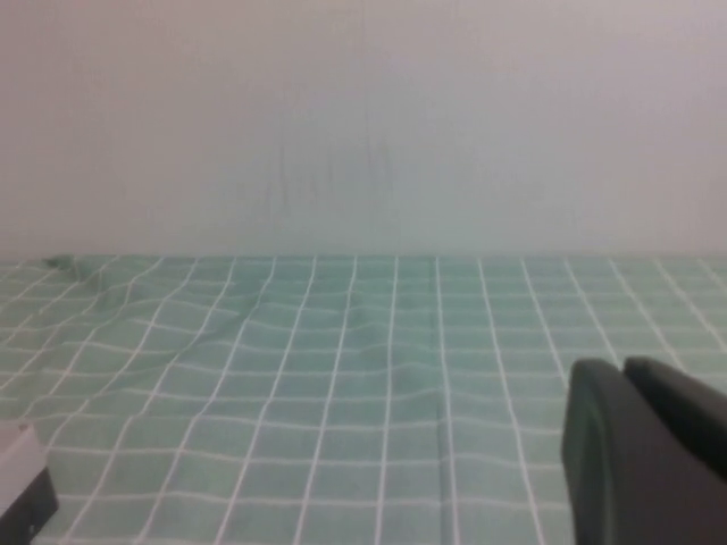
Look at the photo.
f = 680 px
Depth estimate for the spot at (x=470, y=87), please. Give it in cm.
67.4
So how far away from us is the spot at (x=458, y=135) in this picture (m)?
0.697
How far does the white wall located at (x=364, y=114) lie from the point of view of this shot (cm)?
69.6
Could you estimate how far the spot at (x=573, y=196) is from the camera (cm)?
71.7
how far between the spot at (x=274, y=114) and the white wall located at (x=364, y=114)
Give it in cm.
9.2
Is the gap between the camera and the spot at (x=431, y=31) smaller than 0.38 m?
no
